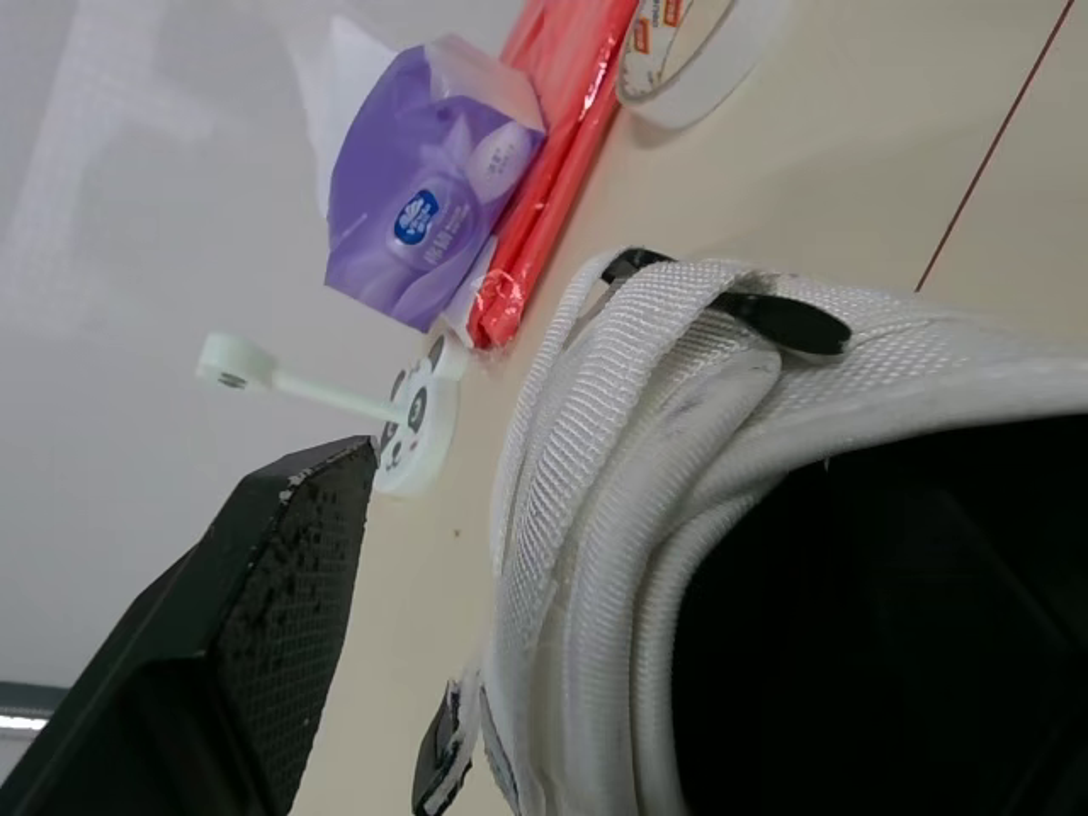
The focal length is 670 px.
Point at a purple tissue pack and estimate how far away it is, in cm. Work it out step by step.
Location: (444, 140)
Edge pixels: (347, 135), (495, 219)
Span in the image = √((495 - 347)² + (219 - 135)²) = 170 px
Physical span ≈ 7.9 cm
Distance from the camera = focal length × physical span / span in the image = 670 × 7.9 / 170 = 31.1 cm
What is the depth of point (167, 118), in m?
0.527
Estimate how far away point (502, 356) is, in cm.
33.8
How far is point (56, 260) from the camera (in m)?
0.538
